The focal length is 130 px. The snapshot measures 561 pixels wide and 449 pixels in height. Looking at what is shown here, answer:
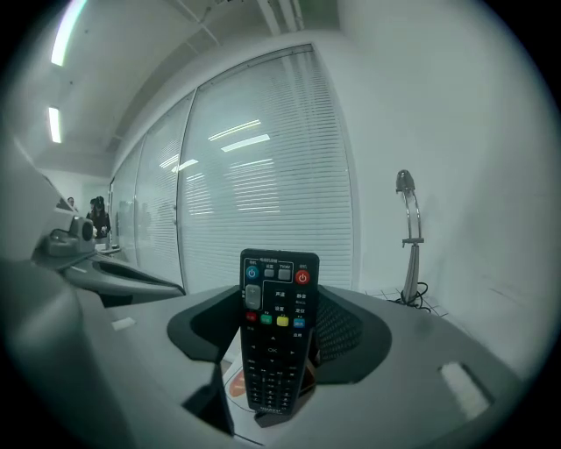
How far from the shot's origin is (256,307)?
0.077 m

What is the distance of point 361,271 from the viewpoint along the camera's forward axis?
0.475 metres

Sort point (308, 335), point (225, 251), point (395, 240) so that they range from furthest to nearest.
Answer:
point (225, 251)
point (395, 240)
point (308, 335)

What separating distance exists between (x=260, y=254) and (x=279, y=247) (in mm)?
537

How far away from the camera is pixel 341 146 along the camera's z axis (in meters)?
0.510

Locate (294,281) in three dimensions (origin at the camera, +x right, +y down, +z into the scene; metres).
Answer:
(0.009, 0.036, 0.075)

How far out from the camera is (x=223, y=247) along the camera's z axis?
2.292 feet

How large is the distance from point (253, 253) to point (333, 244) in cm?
52.4

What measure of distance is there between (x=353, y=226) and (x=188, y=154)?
3.700 ft

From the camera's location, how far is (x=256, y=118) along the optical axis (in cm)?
63.5

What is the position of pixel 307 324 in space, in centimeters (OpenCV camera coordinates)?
(1.8, 6.7, 7.3)

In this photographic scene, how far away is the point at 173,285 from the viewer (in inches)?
3.85

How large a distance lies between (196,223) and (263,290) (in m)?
0.857

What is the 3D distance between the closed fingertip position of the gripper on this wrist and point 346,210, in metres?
0.511

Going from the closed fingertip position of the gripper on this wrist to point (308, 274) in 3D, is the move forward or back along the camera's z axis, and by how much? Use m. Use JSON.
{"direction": "back", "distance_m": 0.032}

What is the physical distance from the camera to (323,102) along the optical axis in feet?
1.710

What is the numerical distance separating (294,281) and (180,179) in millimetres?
1108

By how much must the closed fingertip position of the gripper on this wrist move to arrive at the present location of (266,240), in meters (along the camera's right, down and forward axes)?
(-0.059, 0.036, 0.519)

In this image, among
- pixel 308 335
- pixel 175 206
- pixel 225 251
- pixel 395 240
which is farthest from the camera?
pixel 175 206

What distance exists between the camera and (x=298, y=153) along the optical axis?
1.883 ft

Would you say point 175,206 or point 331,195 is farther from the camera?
point 175,206

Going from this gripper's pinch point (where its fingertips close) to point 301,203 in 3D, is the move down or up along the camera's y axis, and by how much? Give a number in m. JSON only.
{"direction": "up", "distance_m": 0.138}

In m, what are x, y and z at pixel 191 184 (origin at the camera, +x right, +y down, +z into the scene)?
(-0.591, -0.251, 0.776)

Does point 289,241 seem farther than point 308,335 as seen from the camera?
Yes

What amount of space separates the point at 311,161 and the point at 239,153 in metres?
0.393

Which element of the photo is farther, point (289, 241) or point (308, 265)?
point (289, 241)

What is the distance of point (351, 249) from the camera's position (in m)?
0.510
